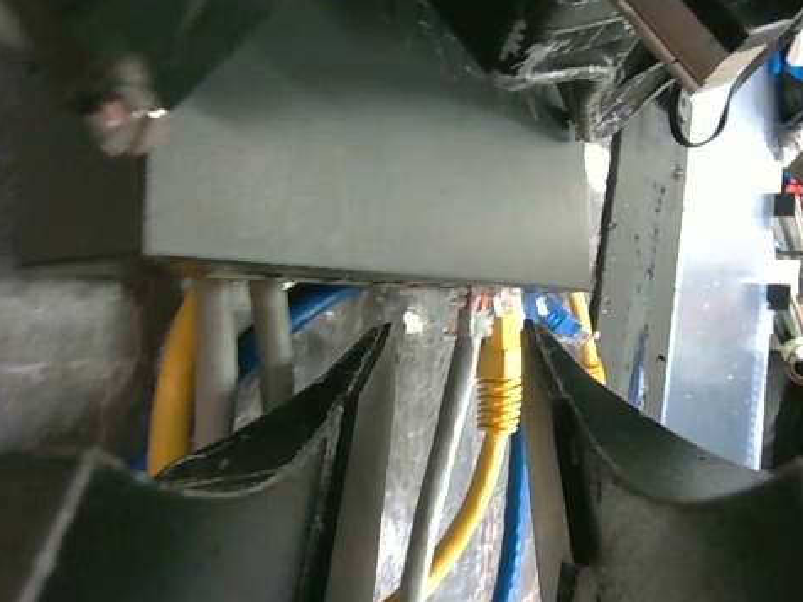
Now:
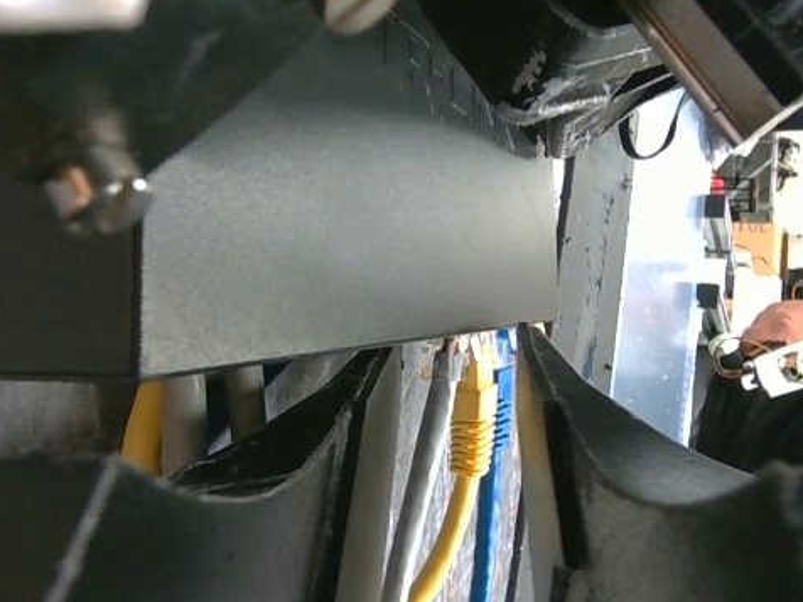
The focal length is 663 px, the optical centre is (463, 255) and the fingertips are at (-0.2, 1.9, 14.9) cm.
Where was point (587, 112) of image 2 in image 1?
[597, 86]
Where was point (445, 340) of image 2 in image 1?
[467, 297]
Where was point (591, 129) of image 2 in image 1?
[617, 110]
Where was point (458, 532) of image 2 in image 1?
[486, 487]
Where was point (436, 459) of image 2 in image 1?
[461, 412]
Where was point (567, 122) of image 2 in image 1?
[585, 100]
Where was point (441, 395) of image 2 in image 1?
[465, 351]
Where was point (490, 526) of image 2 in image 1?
[520, 487]
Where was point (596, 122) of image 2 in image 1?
[621, 102]
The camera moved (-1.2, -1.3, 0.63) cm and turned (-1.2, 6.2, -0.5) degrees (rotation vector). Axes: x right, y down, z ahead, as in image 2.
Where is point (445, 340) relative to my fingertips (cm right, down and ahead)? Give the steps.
In image 1: (467, 297)
Lens distortion: small
Corrected for the turn = (467, 297) rotated by (1.2, -6.2, 0.5) degrees = (395, 283)
Parallax in y = 283 - 340 = -57 px
Pixels from centre = 283 - 255 = 28 px
Depth = (focal length * move down - pixels from centre * move ahead) / parallax = (663 * (-1.3) - 28 * 0.63) / (-57) = (-861.9 - 17.64) / (-57) = -879.54 / (-57) = 15.4 cm
Right of the camera = (x - centre x) * depth / focal length = (445 - 463) * 15.4 / 663 = -0.4 cm
Down from the camera = (y - centre y) * depth / focal length = (340 - 255) * 15.4 / 663 = 2.0 cm
From the fingertips = (right, down, depth) - fingertips = (-0.4, 2.0, 15.4) - (-0.2, 1.9, 14.9) = (-0.2, 0.1, 0.5) cm
Between the fingers? yes
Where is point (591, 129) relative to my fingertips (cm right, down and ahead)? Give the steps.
In image 1: (617, 110)
Lens distortion: small
Corrected for the turn = (617, 110) rotated by (1.2, -6.2, 0.5) degrees = (545, 99)
Parallax in x = 545 - 591 = -46 px
Pixels from centre = 545 - 463 = 82 px
Depth = (focal length * move right - pixels from centre * move ahead) / parallax = (663 * (-1.2) - 82 * 0.63) / (-46) = (-795.6 - 51.66) / (-46) = -847.26 / (-46) = 18.4 cm
Right of the camera = (x - centre x) * depth / focal length = (591 - 463) * 18.4 / 663 = 3.6 cm
Down from the camera = (y - centre y) * depth / focal length = (129 - 255) * 18.4 / 663 = -3.5 cm
From the fingertips = (right, down, depth) - fingertips = (3.6, -3.5, 18.4) - (-0.2, 1.9, 14.9) = (3.8, -5.4, 3.5) cm
Between the fingers? no
